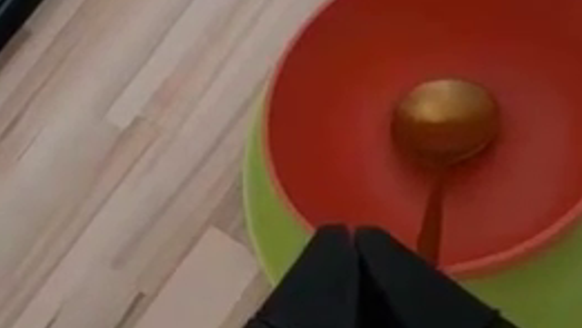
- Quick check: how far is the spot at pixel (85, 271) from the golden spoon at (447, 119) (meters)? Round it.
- ~0.23 m
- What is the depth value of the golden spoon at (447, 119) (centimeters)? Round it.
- ~34 cm
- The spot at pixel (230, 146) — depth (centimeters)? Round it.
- ~43 cm
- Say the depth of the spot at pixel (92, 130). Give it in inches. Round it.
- ~19 in
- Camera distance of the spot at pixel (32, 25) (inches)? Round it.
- ~22 in
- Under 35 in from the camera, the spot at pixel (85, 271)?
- yes
